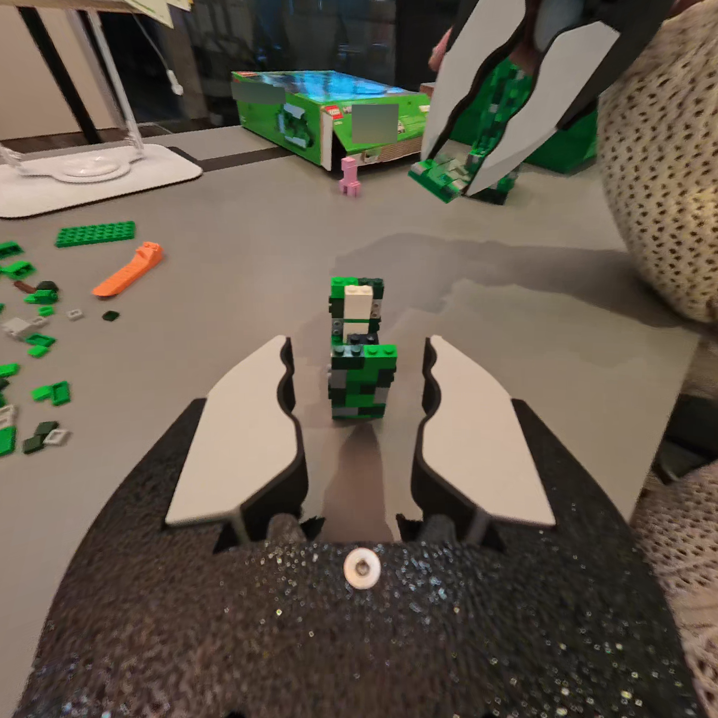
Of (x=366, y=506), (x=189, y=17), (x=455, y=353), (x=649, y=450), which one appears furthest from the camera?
(x=189, y=17)

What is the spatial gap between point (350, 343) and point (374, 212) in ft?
0.93

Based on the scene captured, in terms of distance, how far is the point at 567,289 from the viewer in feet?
0.96

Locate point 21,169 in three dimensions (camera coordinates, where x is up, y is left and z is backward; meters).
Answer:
(0.228, 0.407, -0.364)

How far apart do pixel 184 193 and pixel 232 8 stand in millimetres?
3859

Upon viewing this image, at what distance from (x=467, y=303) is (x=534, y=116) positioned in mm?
131

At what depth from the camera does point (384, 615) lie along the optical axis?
4.5cm

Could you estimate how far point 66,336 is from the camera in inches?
8.46

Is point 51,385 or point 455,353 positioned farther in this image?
point 51,385

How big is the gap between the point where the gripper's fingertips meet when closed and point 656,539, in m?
0.27

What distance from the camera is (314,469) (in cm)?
16.5

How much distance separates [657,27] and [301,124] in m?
0.42

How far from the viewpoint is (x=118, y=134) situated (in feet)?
8.87

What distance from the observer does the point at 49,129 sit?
2.55 m

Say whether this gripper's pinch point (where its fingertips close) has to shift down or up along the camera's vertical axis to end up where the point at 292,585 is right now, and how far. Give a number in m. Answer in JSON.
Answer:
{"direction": "down", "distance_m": 0.044}

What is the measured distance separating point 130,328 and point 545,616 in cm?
27.3

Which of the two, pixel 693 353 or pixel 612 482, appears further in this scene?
pixel 693 353

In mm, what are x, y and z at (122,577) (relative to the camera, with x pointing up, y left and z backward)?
(-37, 40, -52)

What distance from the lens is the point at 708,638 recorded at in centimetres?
16.3

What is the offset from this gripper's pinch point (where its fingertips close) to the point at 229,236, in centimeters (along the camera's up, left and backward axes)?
(12.0, 13.7, -17.3)

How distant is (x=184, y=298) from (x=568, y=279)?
35.9cm

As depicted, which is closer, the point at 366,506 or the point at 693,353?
the point at 366,506

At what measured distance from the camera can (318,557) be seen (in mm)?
51

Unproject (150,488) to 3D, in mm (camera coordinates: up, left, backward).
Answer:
(-28, 45, -66)

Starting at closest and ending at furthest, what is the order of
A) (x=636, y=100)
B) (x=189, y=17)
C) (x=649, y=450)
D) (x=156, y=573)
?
(x=156, y=573)
(x=649, y=450)
(x=636, y=100)
(x=189, y=17)

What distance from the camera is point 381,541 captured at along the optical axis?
14.5cm

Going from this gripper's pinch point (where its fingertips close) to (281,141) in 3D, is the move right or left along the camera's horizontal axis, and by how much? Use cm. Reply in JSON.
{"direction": "left", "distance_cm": 13.0}
